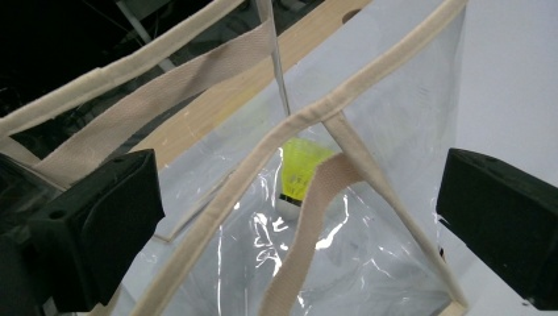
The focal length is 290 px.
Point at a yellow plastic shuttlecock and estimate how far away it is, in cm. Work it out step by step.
Pixel: (304, 154)
Edge pixels: (276, 206), (312, 141)
Apparent size = sqrt((312 - 276)^2 + (206 - 141)^2) = 74 px
Actual size ≈ 8.5 cm
Distance from the camera = focal length * actual size / apparent size = 290 * 8.5 / 74 = 33.3 cm
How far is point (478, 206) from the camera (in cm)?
7.7
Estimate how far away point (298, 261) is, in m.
0.140
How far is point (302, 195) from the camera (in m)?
0.287
